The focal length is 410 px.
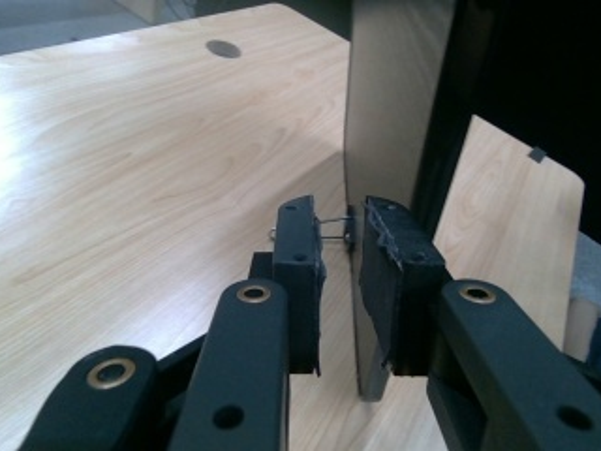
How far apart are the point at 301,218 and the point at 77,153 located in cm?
32.6

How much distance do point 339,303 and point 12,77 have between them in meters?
0.380

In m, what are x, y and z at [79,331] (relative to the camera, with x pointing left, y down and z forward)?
(0.138, 0.066, 0.253)

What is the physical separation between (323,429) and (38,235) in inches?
9.34

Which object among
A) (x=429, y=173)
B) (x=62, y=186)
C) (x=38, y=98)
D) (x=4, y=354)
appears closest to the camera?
(x=429, y=173)

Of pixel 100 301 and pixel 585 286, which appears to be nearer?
pixel 100 301

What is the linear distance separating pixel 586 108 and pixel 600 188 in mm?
261

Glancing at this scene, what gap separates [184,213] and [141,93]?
7.09 inches

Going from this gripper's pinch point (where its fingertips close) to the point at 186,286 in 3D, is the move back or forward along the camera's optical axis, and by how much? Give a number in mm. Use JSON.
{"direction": "forward", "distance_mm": 185}

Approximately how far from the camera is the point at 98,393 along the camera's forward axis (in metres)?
0.054

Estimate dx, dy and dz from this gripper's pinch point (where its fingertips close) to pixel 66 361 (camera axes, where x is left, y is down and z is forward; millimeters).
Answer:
(148, 79, 128)

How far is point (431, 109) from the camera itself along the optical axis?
0.316 ft

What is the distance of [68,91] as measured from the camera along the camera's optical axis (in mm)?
404

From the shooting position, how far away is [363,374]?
269 millimetres

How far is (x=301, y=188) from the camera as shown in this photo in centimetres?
40.9

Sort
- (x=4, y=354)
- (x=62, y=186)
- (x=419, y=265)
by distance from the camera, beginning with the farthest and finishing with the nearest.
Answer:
(x=62, y=186) > (x=4, y=354) > (x=419, y=265)

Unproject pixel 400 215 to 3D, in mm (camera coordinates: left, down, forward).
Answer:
(-25, -3, 103)

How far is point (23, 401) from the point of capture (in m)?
0.220

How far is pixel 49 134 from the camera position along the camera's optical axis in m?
0.357

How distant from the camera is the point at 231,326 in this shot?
65 millimetres

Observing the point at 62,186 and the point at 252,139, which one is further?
the point at 252,139

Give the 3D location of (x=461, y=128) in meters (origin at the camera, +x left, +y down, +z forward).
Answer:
(-0.037, -0.023, 0.095)

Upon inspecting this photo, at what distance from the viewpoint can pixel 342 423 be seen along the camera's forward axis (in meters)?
0.264

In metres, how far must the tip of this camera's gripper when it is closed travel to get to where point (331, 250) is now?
0.253

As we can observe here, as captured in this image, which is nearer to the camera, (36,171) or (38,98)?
(36,171)

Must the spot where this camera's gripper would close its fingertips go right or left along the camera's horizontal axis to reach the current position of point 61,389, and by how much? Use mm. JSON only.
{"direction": "left", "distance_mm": 42}

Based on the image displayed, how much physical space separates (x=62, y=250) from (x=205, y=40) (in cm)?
39.4
